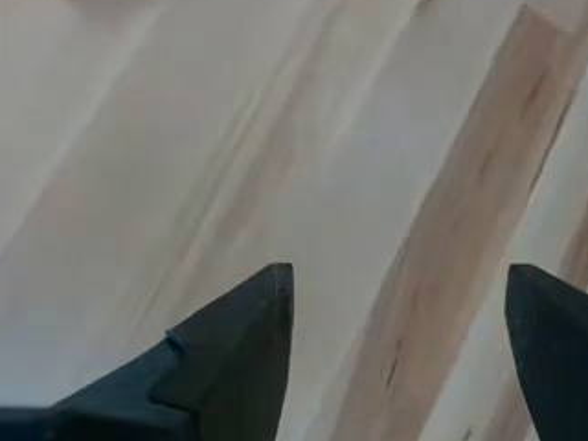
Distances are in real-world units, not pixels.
Q: Could you work out the distance between the point at column 271, row 2 and the point at column 278, row 243? Use a full sentence.
A: The real-world distance between the point at column 271, row 2 and the point at column 278, row 243 is approximately 105 millimetres.
Q: From the camera, how far is the point at column 313, row 316? Use a full sentence.
A: By my estimate, the point at column 313, row 316 is 249 millimetres from the camera.
Q: distance from camera to the point at column 348, row 87? Use a full sentence.
A: From the viewpoint of this photo, the point at column 348, row 87 is 259 millimetres away.
Q: Determine whether the point at column 278, row 243 is located at a distance greater than 530 millimetres from the camera. Yes or no?
A: no
Q: Tell me the distance between the camera and the point at column 271, row 2. Use a full sentence.
A: The photo places the point at column 271, row 2 at a depth of 258 millimetres.
Q: From this vantage point, how far off is the point at column 219, row 287? Use a full sentence.
A: The camera sees the point at column 219, row 287 at a depth of 245 millimetres.
Q: At what distance from the camera does the point at column 359, row 234 appear? Use a full sentence.
A: The z-distance from the camera to the point at column 359, row 234 is 254 millimetres.
Q: What's the depth to the point at column 21, row 48? Use a full sentence.
A: Measured from the camera, the point at column 21, row 48 is 243 millimetres away.
